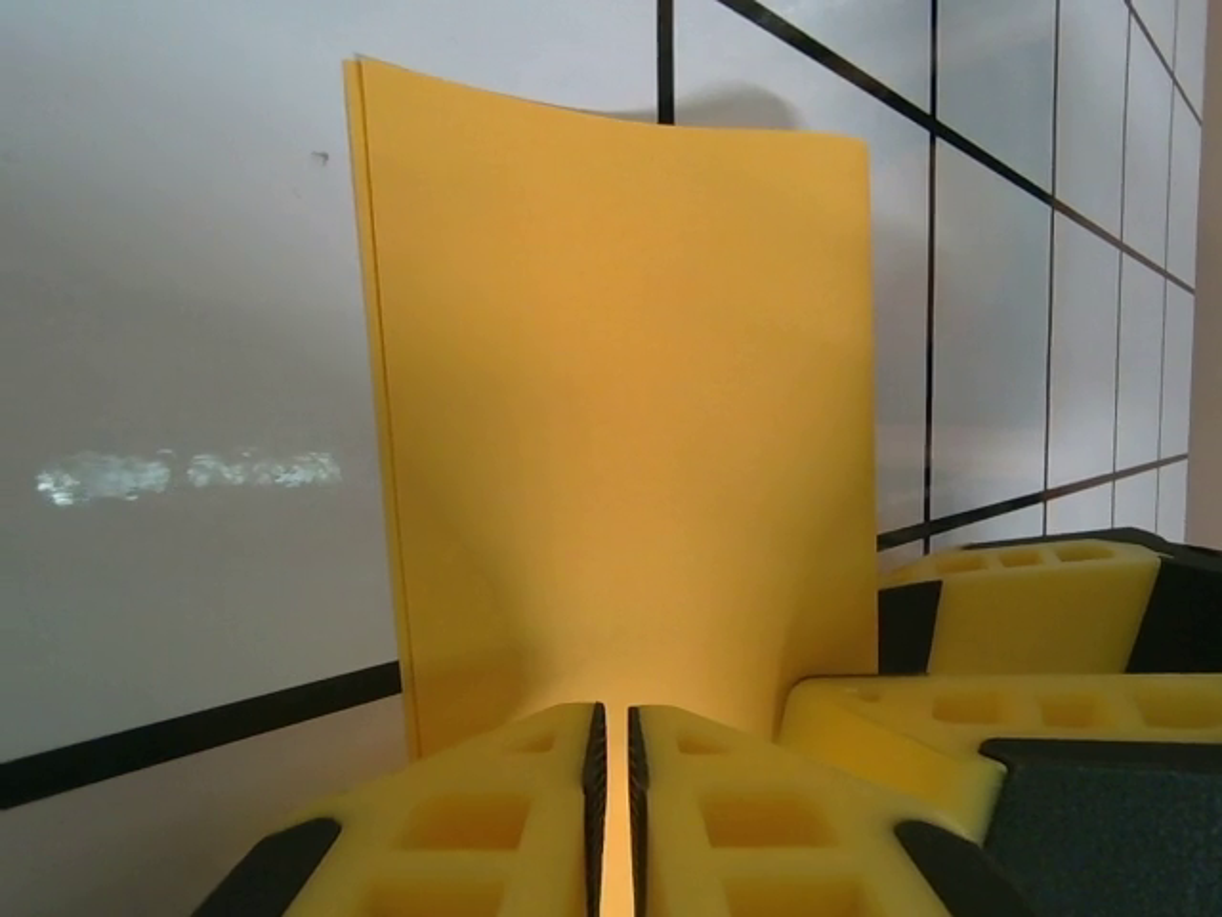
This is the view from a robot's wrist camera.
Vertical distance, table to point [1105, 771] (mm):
59
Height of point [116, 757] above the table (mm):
0
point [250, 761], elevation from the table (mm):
0
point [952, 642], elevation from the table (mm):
19
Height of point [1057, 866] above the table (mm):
55
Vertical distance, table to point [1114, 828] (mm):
60
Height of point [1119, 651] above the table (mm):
46
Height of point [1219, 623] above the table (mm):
60
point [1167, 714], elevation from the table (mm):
62
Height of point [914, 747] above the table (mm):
38
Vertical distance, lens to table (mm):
79
